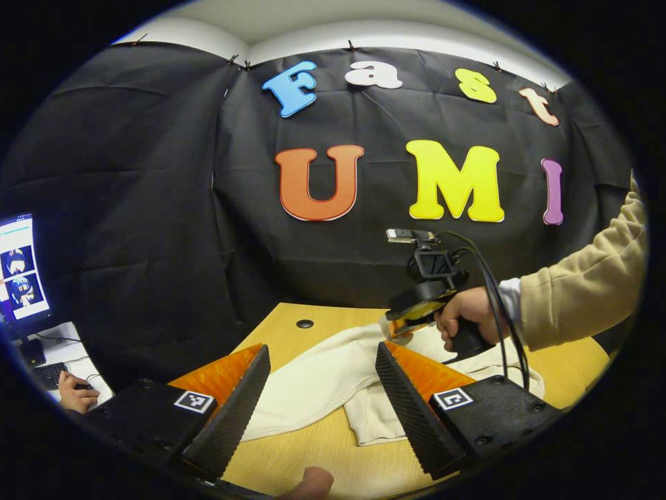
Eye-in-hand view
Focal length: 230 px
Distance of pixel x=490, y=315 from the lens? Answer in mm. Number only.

192

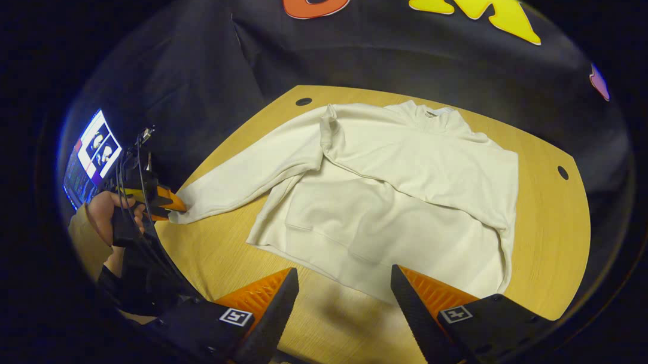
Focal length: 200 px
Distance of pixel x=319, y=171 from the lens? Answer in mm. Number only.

372

